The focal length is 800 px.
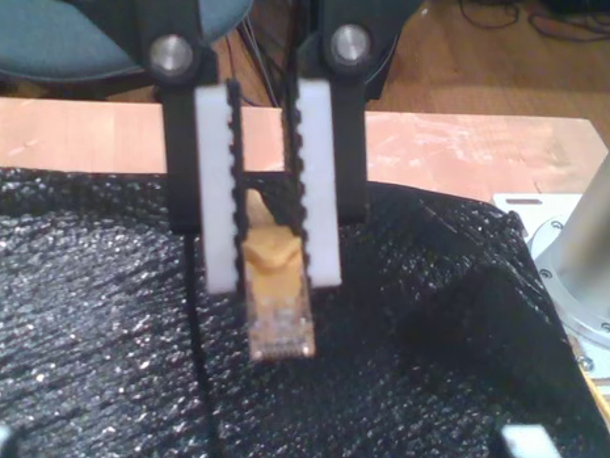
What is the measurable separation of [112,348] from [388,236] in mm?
186

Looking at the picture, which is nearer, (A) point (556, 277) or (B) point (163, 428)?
(B) point (163, 428)

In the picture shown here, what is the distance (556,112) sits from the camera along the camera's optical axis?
219.6cm

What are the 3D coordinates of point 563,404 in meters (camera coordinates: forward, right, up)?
(0.434, 0.137, -0.093)

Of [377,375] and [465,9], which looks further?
[465,9]

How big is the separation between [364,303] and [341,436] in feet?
0.287

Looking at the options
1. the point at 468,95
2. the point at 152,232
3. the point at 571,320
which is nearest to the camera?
the point at 152,232

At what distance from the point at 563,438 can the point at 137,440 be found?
0.709 ft

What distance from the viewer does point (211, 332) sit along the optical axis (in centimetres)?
42.9

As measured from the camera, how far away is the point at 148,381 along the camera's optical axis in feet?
1.323

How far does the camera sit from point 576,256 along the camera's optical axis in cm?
57.1

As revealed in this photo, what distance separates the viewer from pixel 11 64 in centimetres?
110.7

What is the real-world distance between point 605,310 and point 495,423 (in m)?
0.191

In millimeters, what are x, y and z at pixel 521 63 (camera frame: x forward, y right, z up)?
(2332, 619, 474)

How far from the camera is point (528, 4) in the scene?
2564 mm

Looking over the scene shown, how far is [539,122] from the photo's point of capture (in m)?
0.764

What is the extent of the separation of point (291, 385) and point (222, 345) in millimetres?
43

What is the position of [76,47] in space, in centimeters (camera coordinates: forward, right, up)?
(112.5, -32.3, 25.6)

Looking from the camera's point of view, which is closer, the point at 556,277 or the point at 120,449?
the point at 120,449

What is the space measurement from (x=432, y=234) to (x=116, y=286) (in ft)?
0.659

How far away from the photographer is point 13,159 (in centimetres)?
62.2

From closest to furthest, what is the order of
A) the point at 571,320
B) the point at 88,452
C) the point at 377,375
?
the point at 88,452, the point at 377,375, the point at 571,320

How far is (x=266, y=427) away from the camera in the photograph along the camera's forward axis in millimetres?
395
